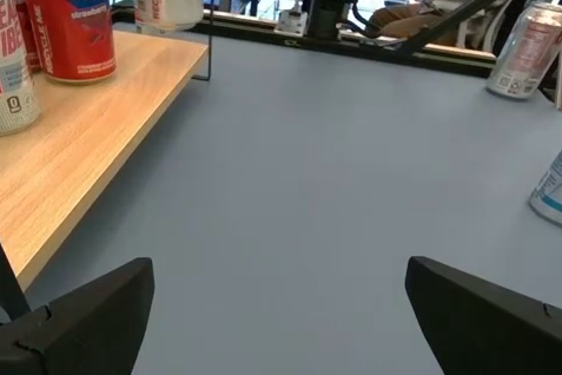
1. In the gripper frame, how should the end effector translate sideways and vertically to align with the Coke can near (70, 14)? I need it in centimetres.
You'd move 15.8 cm left and 9.9 cm up.
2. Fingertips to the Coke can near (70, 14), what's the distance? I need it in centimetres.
That's about 31.6 cm.
